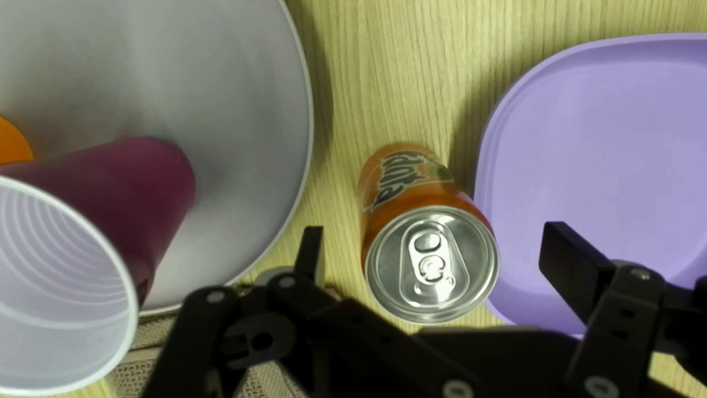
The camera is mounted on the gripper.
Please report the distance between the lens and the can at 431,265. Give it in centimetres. 16.0 centimetres.
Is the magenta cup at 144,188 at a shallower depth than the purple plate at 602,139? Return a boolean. True
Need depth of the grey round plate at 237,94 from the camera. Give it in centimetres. 23.2 centimetres.
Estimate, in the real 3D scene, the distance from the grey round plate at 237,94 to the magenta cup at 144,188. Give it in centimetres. 8.3 centimetres.
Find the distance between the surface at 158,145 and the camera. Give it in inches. 9.1 inches.
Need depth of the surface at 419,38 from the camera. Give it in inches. 9.0 inches.
